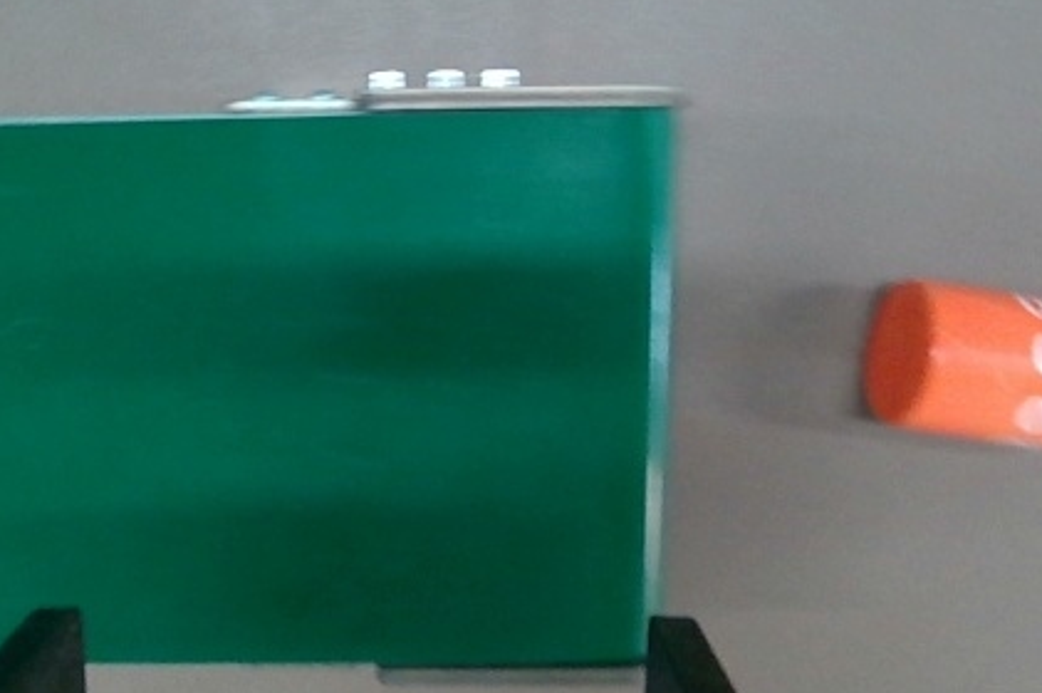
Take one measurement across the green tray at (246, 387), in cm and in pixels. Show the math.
True span: about 14.5 cm
Opposite edges: (155, 122), (155, 659)
Span in pixels = 659 - 122 = 537 px
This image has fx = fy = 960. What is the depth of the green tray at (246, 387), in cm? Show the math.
Depth = focal length * true span / span in pixels = 960 * 14.5 / 537 = 25.9 cm
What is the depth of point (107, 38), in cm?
30.1
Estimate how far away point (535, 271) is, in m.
0.242
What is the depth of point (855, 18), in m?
0.293
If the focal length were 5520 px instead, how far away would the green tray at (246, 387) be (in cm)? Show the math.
Depth = focal length * true span / span in pixels = 5520 * 14.5 / 537 = 149.1 cm
